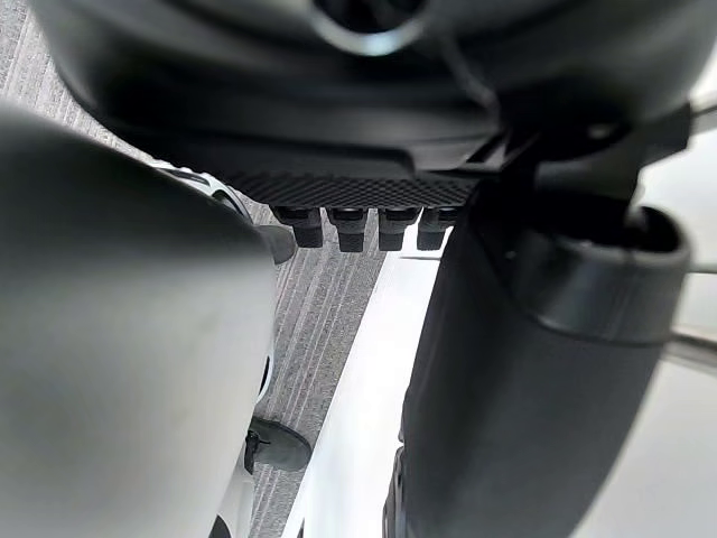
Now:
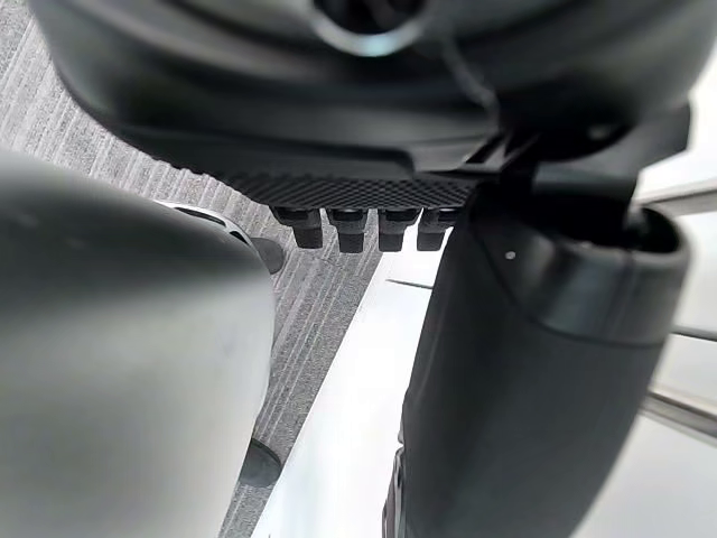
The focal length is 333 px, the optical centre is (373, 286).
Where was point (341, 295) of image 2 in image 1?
[355, 277]
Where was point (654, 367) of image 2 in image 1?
on the gripper
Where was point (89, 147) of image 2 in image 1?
hidden
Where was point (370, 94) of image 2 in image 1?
on the gripper
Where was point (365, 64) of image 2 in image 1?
on the gripper
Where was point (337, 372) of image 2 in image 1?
[358, 355]
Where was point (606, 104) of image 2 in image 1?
on the gripper
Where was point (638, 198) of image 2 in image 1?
hidden
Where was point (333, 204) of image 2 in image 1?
on the gripper
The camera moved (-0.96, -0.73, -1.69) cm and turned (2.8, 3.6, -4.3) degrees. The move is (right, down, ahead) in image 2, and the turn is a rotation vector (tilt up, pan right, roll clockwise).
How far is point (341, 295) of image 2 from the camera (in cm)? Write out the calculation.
Match in image 1: (355, 277)
Lens distortion: small
With the camera's turn undone = (355, 277) rotated by (-2.8, -3.6, 4.3) degrees = (334, 291)
Disparity in x = 334 − 341 = -7 px, too small to triangulate
Estimated depth ≈ 61.4 cm
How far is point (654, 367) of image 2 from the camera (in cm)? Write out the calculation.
Match in image 1: it moves with the camera, so can't triangulate
Estimated depth ≈ 4.8 cm
